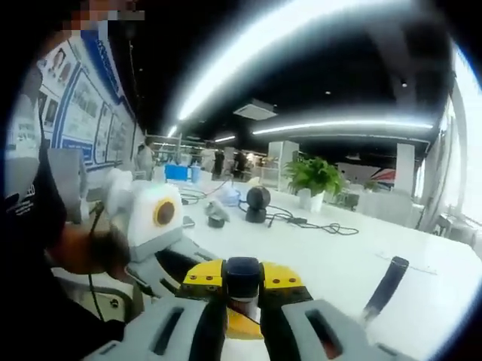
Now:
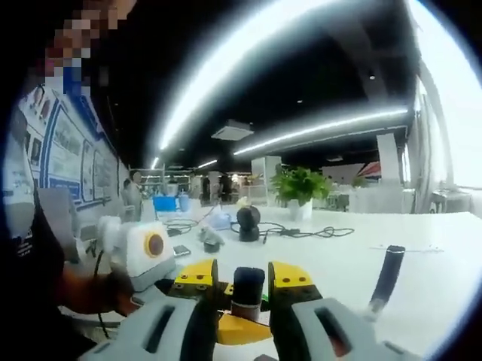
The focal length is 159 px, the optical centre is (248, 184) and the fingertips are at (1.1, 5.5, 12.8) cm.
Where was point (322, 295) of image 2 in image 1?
[313, 296]
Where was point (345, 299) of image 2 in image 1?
[338, 301]
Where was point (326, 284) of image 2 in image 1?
[325, 281]
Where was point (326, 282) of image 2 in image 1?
[325, 278]
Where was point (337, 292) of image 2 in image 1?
[333, 291]
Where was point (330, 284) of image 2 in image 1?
[329, 282]
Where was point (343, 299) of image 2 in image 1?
[336, 301]
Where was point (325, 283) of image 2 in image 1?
[324, 279]
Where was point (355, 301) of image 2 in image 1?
[348, 304]
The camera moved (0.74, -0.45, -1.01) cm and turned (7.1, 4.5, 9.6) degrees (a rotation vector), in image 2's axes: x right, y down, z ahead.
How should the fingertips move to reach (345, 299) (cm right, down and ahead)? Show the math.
In image 1: (338, 301)
Lens distortion: too large to triangulate
Depth by eye: about 19.2 cm
Right of the camera: about 17.7 cm
Down from the camera: about 21.2 cm
Offset = (right, down, depth) - fingertips = (17.7, 21.2, 19.2) - (1.1, 5.5, 12.8) = (16.6, 15.7, 6.4) cm
Between the fingers? no
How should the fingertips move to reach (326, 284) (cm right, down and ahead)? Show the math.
In image 1: (325, 281)
Lens distortion: too large to triangulate
Depth by eye: about 25.7 cm
Right of the camera: about 16.5 cm
Down from the camera: about 21.2 cm
Offset = (right, down, depth) - fingertips = (16.5, 21.2, 25.7) - (1.1, 5.5, 12.8) = (15.4, 15.7, 12.9) cm
Between the fingers? no
